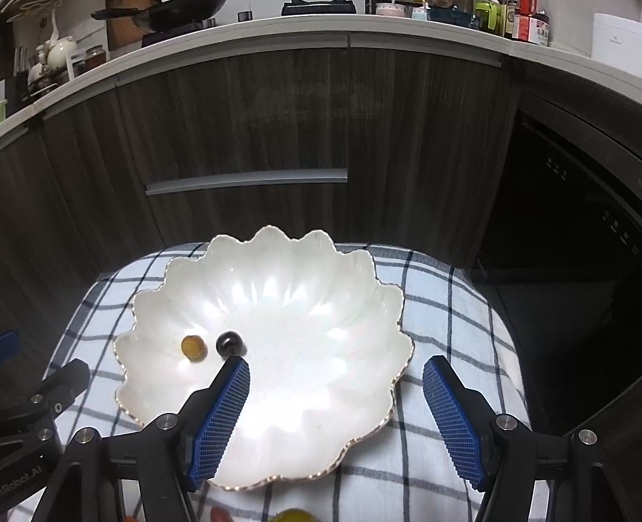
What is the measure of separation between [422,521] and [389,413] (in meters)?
0.109

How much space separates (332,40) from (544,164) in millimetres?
505

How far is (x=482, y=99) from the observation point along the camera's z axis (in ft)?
1.914

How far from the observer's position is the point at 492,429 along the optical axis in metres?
0.065

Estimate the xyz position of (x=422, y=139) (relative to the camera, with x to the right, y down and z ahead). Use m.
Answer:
(0.240, -0.294, 0.674)

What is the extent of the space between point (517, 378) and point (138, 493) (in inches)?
15.69

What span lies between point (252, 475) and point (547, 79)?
75.3 cm

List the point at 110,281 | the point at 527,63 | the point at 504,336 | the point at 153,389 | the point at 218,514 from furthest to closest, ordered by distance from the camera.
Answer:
the point at 527,63 → the point at 110,281 → the point at 504,336 → the point at 153,389 → the point at 218,514

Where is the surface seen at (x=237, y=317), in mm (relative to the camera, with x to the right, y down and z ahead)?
(-97, 65, 345)

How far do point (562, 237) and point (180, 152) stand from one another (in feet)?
2.912

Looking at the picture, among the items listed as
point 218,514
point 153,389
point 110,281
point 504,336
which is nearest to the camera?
point 218,514

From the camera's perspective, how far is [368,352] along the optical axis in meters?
0.281

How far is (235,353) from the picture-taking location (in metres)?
0.294

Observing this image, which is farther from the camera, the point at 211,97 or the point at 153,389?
the point at 211,97

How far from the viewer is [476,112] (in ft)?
1.994

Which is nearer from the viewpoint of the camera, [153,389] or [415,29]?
[153,389]

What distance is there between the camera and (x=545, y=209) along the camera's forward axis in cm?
49.5

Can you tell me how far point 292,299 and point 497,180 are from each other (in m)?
0.655

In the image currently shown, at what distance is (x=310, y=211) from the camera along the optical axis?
0.824 meters

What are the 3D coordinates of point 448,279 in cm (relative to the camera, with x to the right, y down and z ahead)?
(16.4, 2.3, 37.3)

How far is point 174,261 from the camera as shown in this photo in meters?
0.329

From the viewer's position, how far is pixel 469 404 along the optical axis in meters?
0.077

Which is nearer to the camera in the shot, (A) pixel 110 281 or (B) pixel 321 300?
(B) pixel 321 300
